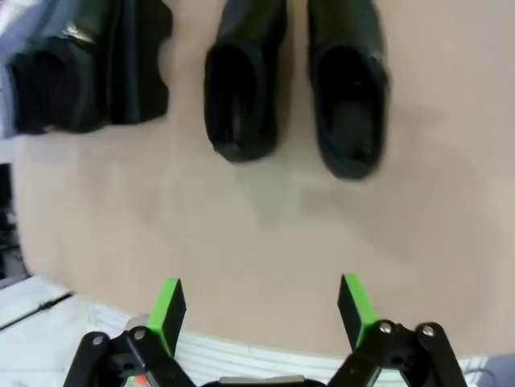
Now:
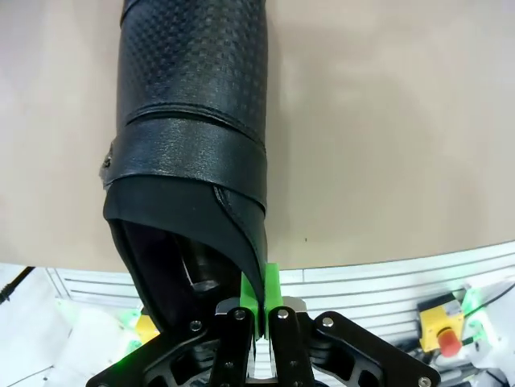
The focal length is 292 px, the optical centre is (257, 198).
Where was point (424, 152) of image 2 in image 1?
[279, 296]
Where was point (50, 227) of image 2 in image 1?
[98, 281]
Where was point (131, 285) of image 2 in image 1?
hidden
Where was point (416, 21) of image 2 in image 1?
[278, 227]
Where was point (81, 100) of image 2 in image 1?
[125, 230]
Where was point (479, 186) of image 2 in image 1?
[322, 321]
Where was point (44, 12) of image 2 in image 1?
[109, 175]
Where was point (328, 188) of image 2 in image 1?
[228, 303]
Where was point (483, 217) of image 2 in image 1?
[329, 340]
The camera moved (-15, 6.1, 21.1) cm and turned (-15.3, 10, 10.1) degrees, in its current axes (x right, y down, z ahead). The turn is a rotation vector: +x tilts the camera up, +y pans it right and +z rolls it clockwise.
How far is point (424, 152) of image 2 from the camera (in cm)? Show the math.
Match in image 1: (279, 296)
Lens distortion: too large to triangulate
Depth by eye ~ 19.2 cm
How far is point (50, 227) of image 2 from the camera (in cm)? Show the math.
Match in image 1: (98, 281)
Lens distortion: too large to triangulate
Depth by eye ~ 25.6 cm
